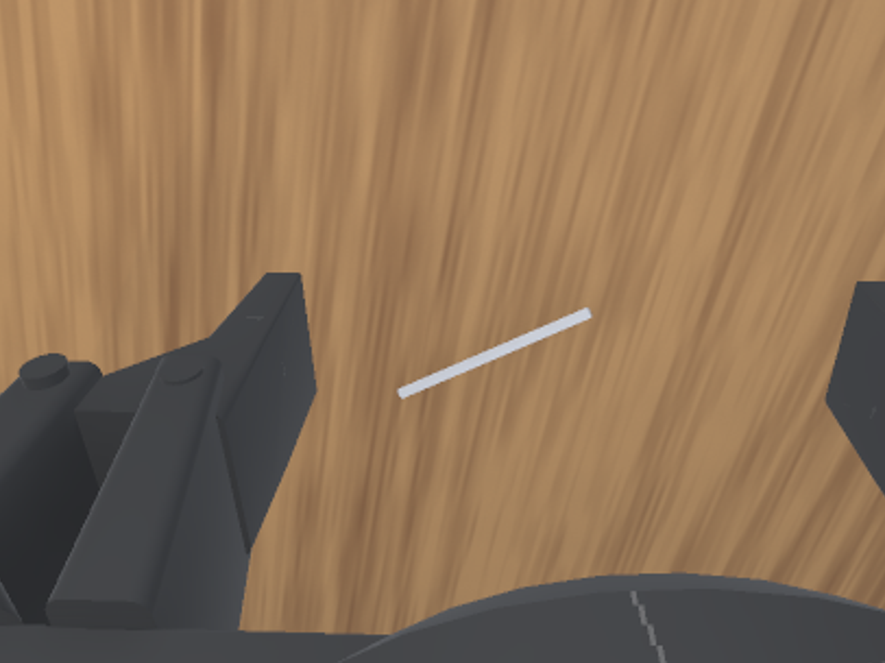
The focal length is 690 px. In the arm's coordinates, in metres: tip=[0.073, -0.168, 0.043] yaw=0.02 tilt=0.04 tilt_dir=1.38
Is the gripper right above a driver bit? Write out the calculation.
Driver bit: at (495, 352)
Spot straight below the gripper: (541, 151)
Error right in the image: about -0.012 m
Error up in the image: about -0.064 m
Image right, in the arm's axes = (cos(yaw), sin(yaw)) = (cos(0.02), sin(0.02)) = (1.000, 0.020)
Image up, in the arm's axes = (-sin(yaw), cos(yaw)) = (-0.020, 1.000)
Move = error right * image right + error up * image up = -0.012 * (1.000, 0.020) + (-0.064) * (-0.020, 1.000) = (-0.011, -0.064) m
Target = tip + move = (0.073, -0.168) + (-0.011, -0.064) = (0.062, -0.232) m
Length of the move = sqrt((-0.011)^2 + (-0.064)^2) = 0.065 m
Lined up (within 0.02 m)? 0.065 >= 0.02, so no
